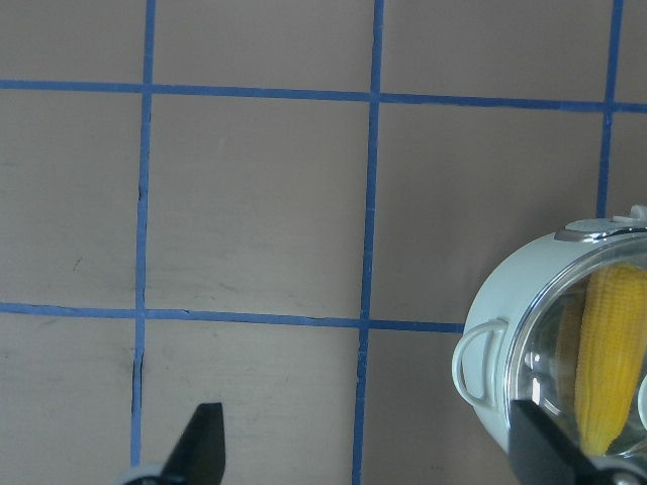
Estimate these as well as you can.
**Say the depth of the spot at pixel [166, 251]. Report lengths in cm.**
49.9

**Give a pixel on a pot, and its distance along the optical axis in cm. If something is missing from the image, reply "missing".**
[506, 302], 39.7 cm

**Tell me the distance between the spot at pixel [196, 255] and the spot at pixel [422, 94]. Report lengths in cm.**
29.2

